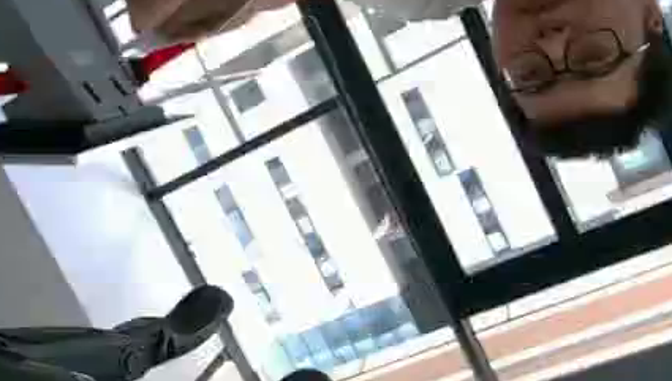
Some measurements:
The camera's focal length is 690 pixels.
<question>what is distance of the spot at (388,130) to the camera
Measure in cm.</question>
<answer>~352.5 cm.</answer>
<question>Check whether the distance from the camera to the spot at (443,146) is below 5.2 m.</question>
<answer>Yes.</answer>
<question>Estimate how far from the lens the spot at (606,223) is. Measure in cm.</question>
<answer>~335.8 cm.</answer>
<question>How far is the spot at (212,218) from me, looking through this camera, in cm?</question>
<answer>~408.0 cm.</answer>
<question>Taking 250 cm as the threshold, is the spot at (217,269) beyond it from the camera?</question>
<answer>Yes.</answer>
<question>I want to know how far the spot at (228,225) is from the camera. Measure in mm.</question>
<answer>~4070 mm.</answer>
